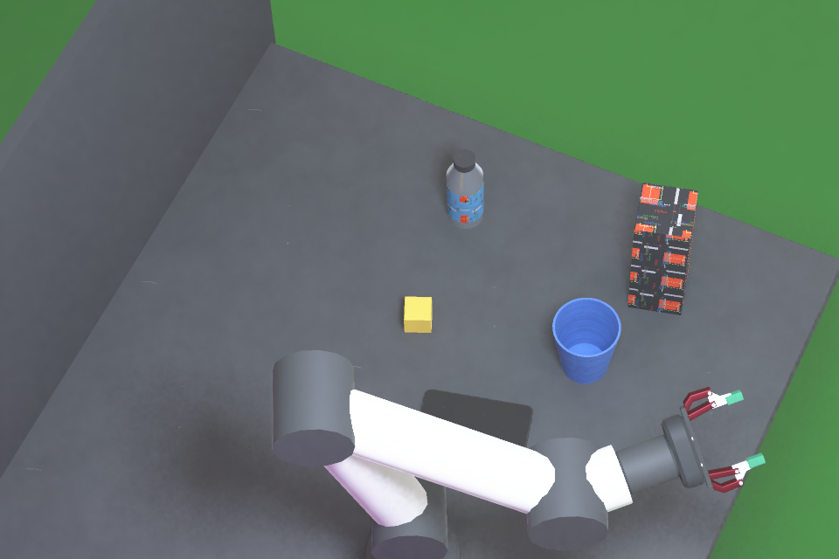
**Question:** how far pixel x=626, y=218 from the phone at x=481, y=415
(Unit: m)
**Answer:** Just about 0.37 metres.

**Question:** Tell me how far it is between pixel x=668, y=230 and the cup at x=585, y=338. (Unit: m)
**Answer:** Looks like 0.22 metres.

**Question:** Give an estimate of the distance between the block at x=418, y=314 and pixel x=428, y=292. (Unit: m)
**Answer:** About 0.07 metres, straight-line.

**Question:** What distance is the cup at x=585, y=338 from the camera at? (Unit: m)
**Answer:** 3.45 metres, roughly.

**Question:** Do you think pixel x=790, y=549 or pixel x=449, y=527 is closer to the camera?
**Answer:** I'd say pixel x=449, y=527.

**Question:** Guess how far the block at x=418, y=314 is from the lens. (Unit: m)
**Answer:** I'd say 3.45 metres.

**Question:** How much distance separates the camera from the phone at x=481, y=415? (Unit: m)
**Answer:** 3.40 metres, roughly.

